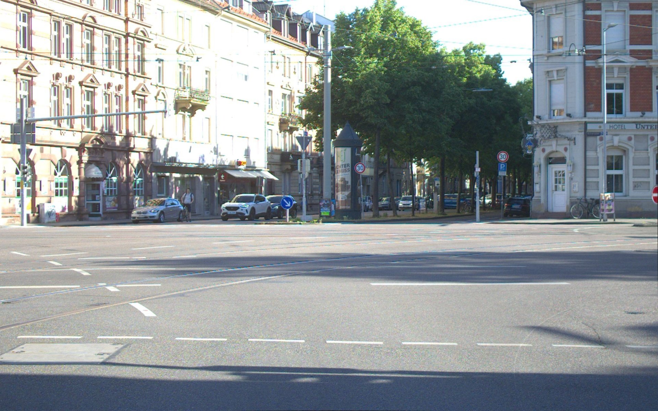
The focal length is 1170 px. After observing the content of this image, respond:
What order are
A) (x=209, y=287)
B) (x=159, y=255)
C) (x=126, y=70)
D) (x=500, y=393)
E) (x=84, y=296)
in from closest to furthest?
(x=500, y=393)
(x=84, y=296)
(x=209, y=287)
(x=159, y=255)
(x=126, y=70)

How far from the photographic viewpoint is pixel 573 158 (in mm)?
58531

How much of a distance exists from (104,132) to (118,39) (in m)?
6.58

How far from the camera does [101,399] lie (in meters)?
8.00

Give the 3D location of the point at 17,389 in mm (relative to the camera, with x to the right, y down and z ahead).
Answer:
(-2152, 1301, 8165)

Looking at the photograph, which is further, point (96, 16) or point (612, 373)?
point (96, 16)

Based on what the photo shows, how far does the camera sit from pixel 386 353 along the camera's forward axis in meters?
10.3

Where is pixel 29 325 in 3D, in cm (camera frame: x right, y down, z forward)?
(-300, 124, 1187)

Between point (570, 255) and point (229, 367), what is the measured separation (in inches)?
589

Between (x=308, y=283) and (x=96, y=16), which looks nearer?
(x=308, y=283)

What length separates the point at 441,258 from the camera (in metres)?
22.5

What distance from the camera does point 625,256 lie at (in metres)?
23.2

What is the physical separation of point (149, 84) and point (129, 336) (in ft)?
211

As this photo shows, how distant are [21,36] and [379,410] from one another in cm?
5593

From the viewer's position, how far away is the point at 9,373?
8748mm

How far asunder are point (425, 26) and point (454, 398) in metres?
63.6

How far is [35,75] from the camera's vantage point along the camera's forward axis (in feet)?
202

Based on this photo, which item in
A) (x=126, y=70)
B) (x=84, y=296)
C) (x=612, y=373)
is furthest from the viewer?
(x=126, y=70)

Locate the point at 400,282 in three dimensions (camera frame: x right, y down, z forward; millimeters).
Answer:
(1096, 1196, 17468)

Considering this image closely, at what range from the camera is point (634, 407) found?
809cm

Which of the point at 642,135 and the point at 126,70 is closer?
the point at 642,135

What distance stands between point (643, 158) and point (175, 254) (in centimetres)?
3881

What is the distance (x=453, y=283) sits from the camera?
17.3 m
